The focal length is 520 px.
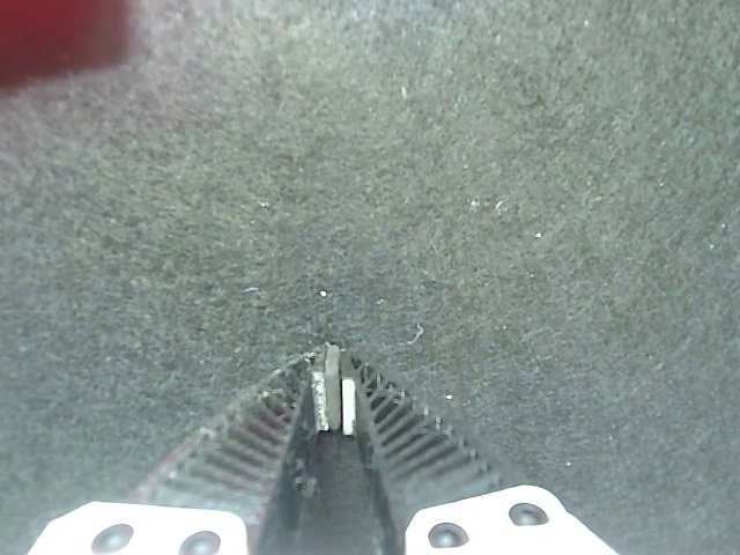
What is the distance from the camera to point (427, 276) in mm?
110

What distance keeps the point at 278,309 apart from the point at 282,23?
0.056 metres

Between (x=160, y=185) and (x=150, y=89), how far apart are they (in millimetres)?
18

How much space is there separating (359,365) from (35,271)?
68 millimetres

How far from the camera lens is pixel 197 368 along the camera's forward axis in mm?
111

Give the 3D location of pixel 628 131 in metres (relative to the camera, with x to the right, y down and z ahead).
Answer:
(0.050, -0.030, 0.107)

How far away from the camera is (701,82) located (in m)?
0.106

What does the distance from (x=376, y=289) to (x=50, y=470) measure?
8.4 cm

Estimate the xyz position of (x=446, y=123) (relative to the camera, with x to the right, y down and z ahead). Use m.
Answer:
(0.013, -0.031, 0.104)

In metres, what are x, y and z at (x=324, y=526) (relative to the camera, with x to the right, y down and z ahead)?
(-0.014, 0.060, 0.126)

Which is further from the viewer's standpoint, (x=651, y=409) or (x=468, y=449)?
(x=651, y=409)

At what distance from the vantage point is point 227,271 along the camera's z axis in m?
0.107

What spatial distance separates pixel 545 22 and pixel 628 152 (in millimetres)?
31

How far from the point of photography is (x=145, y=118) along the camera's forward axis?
0.330 feet

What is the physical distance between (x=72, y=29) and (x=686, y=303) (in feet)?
0.446

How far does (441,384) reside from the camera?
0.116 m

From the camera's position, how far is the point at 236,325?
11.0 centimetres

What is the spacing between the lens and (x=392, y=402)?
0.352ft

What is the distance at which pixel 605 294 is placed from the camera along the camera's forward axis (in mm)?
114
